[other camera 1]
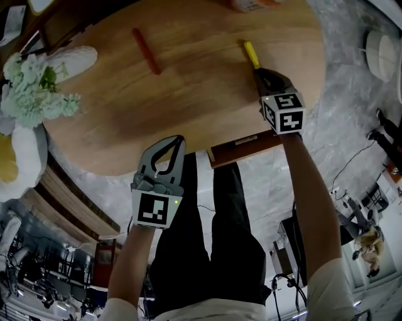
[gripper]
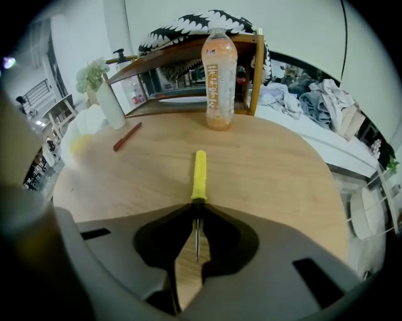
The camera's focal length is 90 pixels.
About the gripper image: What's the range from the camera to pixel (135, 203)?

0.122 m

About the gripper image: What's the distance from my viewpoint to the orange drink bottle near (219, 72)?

0.126 m

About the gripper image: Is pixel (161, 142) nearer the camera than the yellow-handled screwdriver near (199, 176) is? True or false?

false

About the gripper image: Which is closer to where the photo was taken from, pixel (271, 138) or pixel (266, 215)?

pixel (266, 215)

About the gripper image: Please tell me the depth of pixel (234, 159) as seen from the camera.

0.159 m

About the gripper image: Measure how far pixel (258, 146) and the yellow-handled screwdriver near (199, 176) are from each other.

0.136 m

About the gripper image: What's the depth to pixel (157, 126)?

0.274 m

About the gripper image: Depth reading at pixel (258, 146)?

0.175 m

